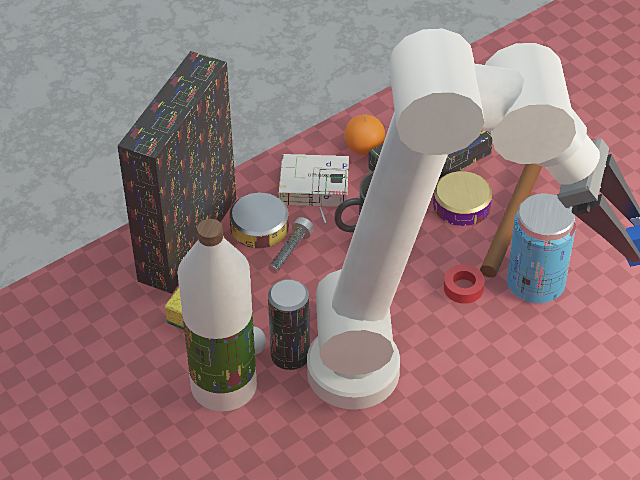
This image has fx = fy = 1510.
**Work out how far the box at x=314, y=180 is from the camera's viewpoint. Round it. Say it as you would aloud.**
Two hundred twenty-three centimetres

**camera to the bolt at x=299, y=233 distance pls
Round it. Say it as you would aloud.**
Two hundred seventeen centimetres

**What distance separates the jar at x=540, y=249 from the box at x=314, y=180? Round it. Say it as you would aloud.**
Thirty-eight centimetres

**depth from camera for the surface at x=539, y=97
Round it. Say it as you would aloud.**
One hundred sixty-seven centimetres

